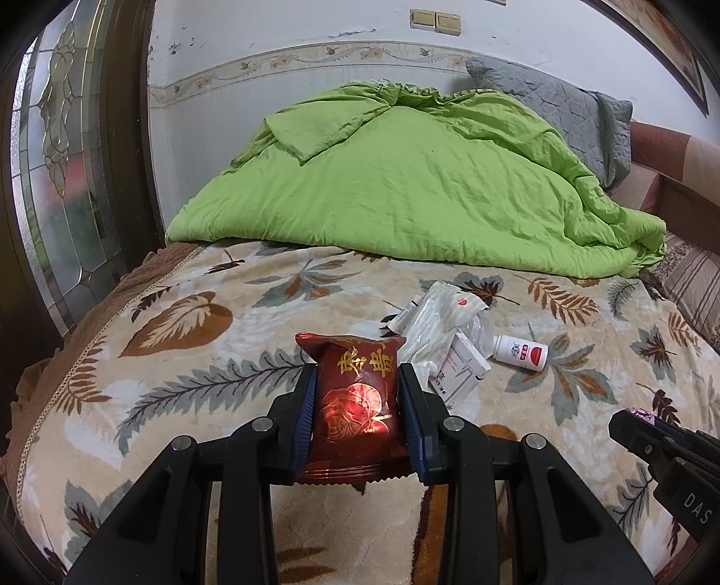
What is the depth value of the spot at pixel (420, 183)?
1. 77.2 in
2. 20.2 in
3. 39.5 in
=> 2
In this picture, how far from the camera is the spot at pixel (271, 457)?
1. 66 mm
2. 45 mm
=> 1
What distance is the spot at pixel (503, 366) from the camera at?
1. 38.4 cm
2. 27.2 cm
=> 2
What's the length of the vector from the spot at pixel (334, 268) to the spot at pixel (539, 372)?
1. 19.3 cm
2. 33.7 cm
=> 2
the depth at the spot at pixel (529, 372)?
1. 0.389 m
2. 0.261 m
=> 2
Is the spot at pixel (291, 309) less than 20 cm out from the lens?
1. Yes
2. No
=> 2
